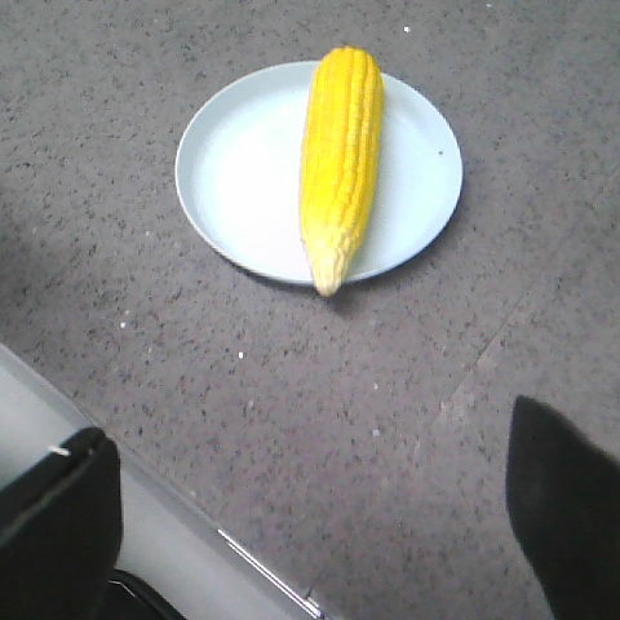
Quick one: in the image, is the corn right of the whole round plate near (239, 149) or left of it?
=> Right.
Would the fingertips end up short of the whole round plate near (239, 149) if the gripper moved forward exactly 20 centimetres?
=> Yes.
